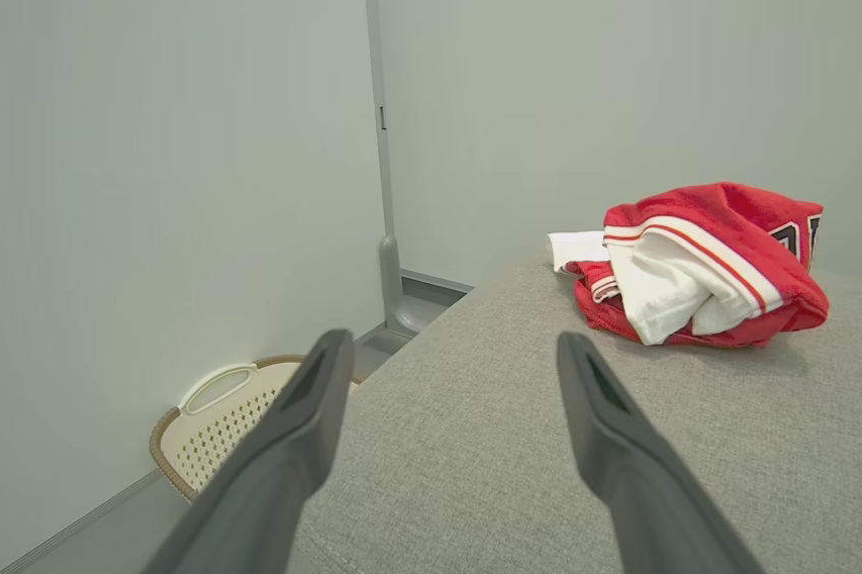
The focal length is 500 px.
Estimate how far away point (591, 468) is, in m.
0.08
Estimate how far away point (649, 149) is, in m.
0.79
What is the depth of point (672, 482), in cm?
7.1
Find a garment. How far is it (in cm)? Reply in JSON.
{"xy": [710, 244], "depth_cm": 32.8}
